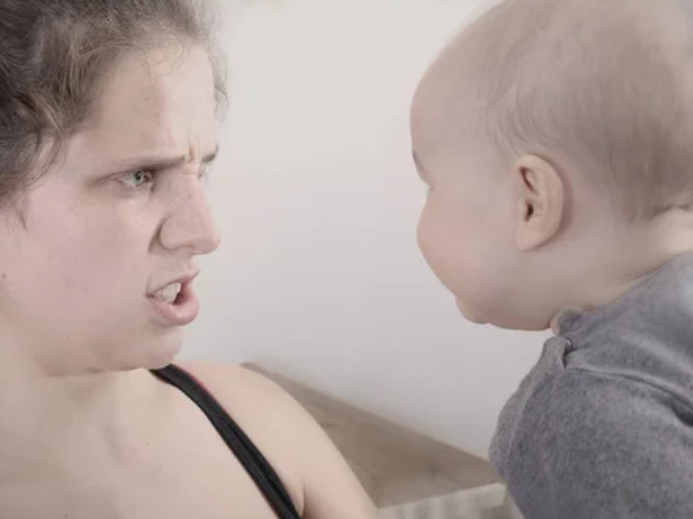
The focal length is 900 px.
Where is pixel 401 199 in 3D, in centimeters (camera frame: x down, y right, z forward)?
(-4, 3, 54)

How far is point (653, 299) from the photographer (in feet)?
1.67

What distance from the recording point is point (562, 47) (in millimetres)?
478

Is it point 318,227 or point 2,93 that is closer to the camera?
point 2,93

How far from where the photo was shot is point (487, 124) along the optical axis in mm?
494

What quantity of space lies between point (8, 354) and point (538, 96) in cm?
32

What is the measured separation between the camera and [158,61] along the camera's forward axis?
485 mm

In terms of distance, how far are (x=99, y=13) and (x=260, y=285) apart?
0.18 m

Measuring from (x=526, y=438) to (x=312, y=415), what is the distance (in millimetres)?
141

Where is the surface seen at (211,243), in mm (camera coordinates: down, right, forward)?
(-10, -78, 523)

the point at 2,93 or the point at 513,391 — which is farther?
the point at 513,391

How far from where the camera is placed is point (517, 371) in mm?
555

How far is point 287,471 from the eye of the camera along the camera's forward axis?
60 cm

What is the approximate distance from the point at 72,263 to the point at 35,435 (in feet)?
0.34

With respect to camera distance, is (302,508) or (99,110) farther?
(302,508)

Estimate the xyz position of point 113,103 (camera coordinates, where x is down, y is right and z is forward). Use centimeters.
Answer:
(-8, -12, 47)

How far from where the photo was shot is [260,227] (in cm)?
54

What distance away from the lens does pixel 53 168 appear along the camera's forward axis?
0.47 meters

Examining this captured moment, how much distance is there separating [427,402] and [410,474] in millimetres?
48

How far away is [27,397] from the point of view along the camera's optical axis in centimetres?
51

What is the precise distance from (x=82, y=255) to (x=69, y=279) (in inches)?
0.6
